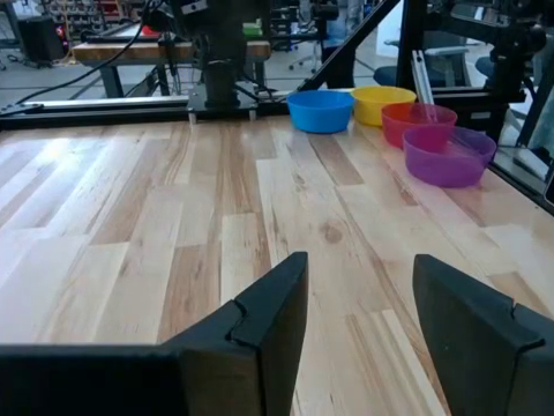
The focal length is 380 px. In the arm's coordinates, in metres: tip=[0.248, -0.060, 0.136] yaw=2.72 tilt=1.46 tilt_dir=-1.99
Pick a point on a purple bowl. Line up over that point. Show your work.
Purple bowl: at (446, 163)
Going straight down, the gripper lands: below the picture
Offset right in the picture ≈ 0.130 m
Offset up in the picture ≈ 0.342 m
Picture right, in the arm's axes = (cos(yaw), sin(yaw)) = (cos(2.72), sin(2.72)) = (-0.912, 0.409)
Picture up, in the arm's axes = (-sin(yaw), cos(yaw)) = (-0.409, -0.912)
Move = offset right × picture right + offset up × picture up = 0.130 × (-0.912, 0.409) + 0.342 × (-0.409, -0.912) = (-0.258, -0.259) m
Target = tip + move = (0.248, -0.060) + (-0.258, -0.259) = (-0.010, -0.319) m
Length of the move = √((-0.258)² + (-0.259)²) = 0.366 m
Already lined up (within 0.02 m)? 0.366 ≥ 0.02, so no
